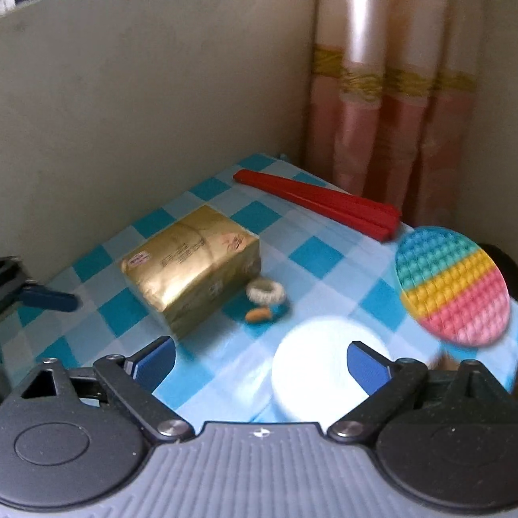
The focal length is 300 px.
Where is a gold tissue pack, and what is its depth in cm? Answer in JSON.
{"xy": [188, 268], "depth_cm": 28.0}
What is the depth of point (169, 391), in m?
0.26
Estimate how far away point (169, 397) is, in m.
0.26
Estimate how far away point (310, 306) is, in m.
0.33
